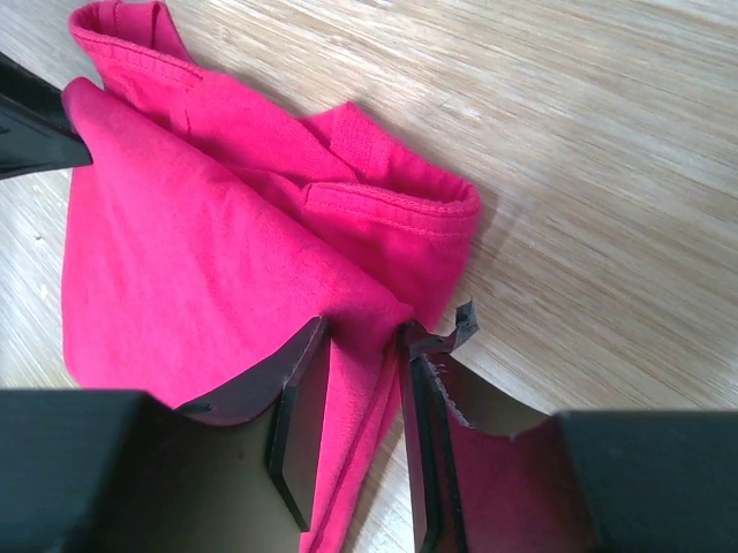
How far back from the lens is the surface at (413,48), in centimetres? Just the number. 15.3
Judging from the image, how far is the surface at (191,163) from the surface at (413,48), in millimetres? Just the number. 101
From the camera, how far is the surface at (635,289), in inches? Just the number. 5.0
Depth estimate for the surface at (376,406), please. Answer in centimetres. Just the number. 15.8
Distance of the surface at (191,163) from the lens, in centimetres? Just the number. 18.9
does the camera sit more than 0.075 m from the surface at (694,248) Yes
